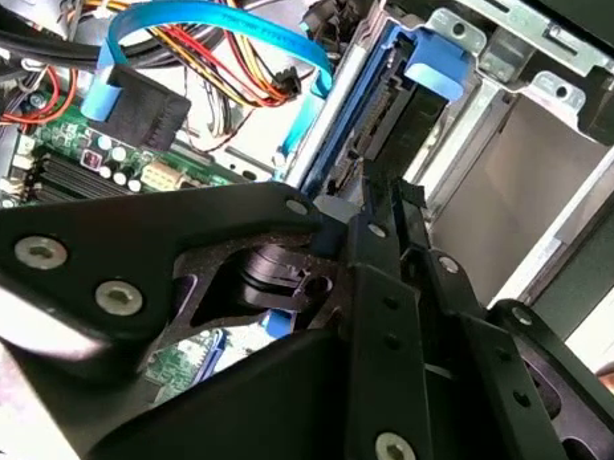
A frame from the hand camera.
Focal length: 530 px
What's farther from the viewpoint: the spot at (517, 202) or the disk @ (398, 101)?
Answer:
spot at (517, 202)
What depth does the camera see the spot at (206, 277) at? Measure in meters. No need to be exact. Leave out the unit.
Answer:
0.10
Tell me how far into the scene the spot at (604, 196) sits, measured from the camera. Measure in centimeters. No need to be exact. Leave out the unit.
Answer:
15
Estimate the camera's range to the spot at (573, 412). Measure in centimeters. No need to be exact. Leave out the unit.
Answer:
10
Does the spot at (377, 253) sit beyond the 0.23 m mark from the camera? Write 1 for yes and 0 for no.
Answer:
0
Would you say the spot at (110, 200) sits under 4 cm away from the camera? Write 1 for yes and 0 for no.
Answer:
0
